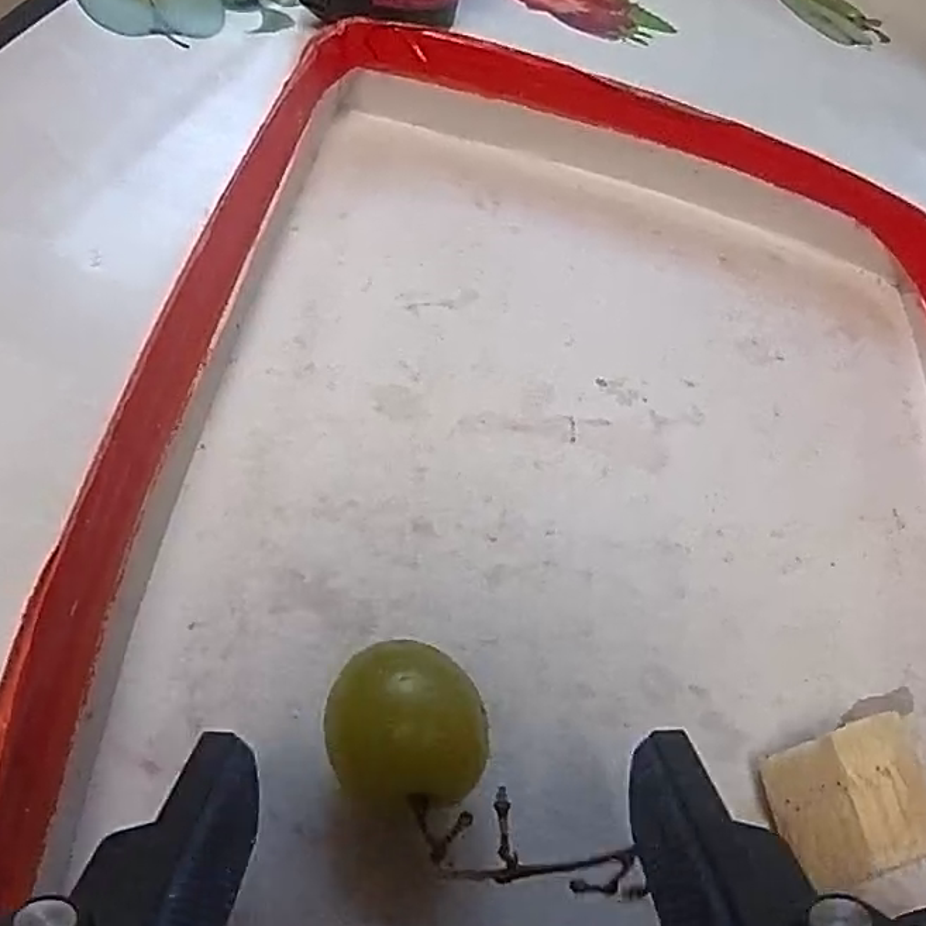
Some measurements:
Pushing the green grape at (402, 720) to the red-rimmed white tray at (527, 364) moves it, in depth from the camera, farther
The red-rimmed white tray at (527, 364) is the target; the vertical direction the green grape at (402, 720) needs to travel in the image is up.
